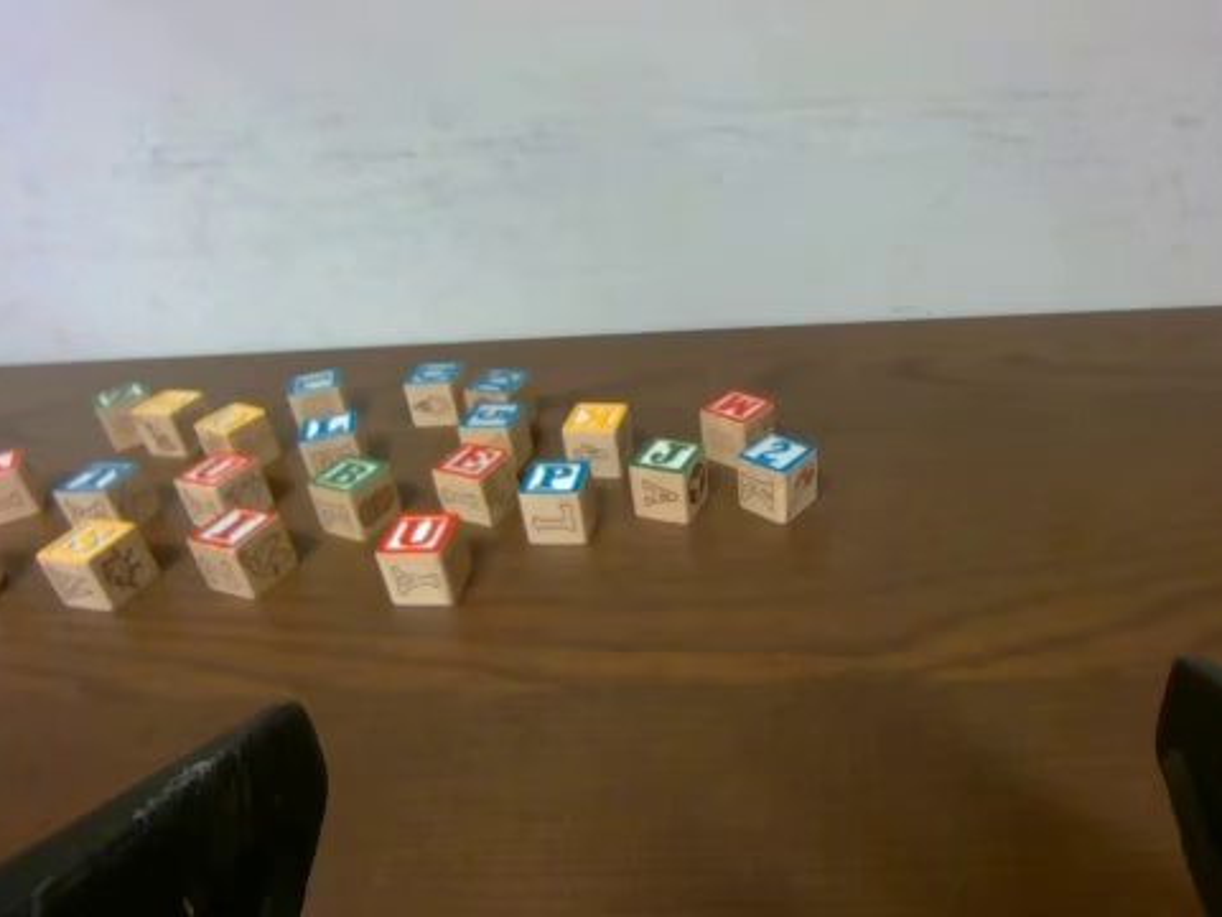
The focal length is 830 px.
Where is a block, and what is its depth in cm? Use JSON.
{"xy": [98, 561], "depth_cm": 37.4}
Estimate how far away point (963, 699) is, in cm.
30.9
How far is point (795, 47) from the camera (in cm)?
52.3
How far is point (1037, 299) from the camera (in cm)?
60.7
